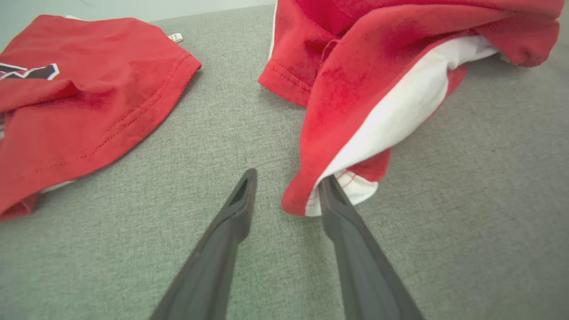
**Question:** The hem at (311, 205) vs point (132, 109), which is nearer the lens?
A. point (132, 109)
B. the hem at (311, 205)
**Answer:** B

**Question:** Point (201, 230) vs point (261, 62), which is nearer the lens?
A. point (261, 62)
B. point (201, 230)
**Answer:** B

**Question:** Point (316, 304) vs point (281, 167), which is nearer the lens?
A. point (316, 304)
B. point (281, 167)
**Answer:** A

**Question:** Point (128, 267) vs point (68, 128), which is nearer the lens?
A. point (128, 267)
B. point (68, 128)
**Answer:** A

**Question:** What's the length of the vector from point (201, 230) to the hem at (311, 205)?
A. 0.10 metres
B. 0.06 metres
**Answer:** B

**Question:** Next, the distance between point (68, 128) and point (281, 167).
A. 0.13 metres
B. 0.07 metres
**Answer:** A

